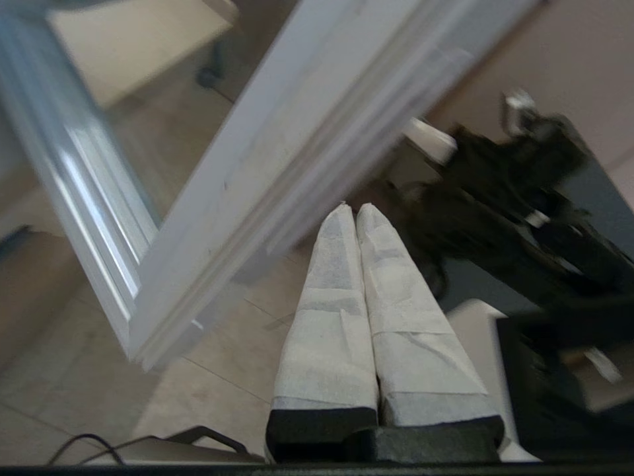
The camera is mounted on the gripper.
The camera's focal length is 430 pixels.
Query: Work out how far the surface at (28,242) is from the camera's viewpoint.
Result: 0.854 m
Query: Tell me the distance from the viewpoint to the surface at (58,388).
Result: 1.087 m
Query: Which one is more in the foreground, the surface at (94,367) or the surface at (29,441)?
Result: the surface at (29,441)
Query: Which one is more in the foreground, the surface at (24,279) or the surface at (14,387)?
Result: the surface at (24,279)
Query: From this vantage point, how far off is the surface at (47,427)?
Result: 1.031 m
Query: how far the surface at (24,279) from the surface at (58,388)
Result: 0.420 m
